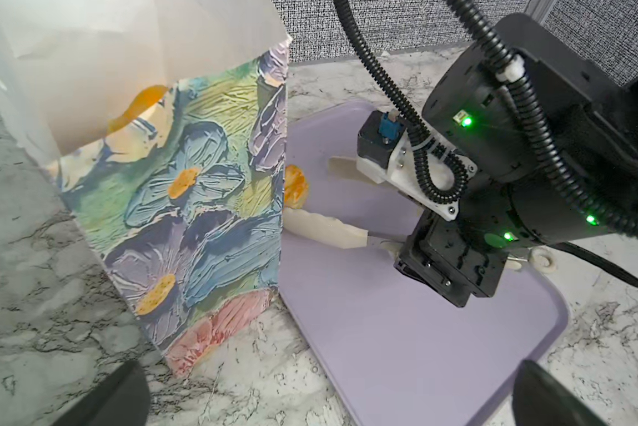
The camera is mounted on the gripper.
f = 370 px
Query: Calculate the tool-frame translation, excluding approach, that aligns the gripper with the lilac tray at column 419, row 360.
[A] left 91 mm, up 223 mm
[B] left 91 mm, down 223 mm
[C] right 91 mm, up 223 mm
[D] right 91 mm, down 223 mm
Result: [D]
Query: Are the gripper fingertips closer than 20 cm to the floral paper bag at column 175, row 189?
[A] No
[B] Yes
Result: [B]
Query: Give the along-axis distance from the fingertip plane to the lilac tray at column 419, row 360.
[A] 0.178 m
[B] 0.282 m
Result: [A]
